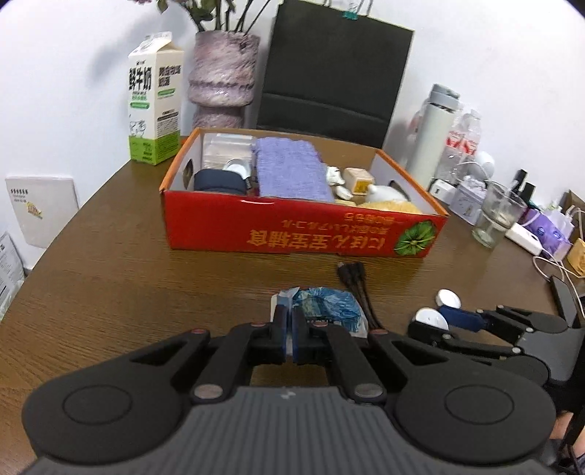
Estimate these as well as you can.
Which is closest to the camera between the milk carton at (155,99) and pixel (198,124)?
The milk carton at (155,99).
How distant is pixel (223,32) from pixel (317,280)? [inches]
roughly 16.8 inches
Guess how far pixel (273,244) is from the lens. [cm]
It's 28.3 centimeters away.
